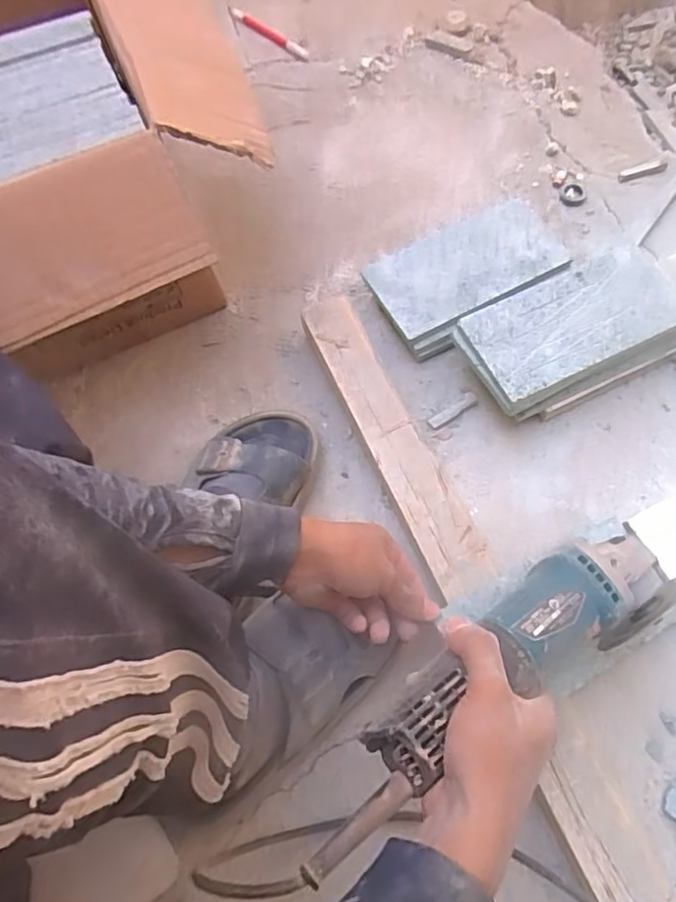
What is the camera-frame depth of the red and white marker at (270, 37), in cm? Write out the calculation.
Edge pixels: (229, 8), (309, 59)
Actual span across the view ≈ 13.1 cm
Span in pixels = sqrt((309 - 229)^2 + (59 - 8)^2) = 95 px
Focal length ≈ 630 px
Depth = focal length * actual span / span in pixels = 630 * 13.1 / 95 = 86.9 cm
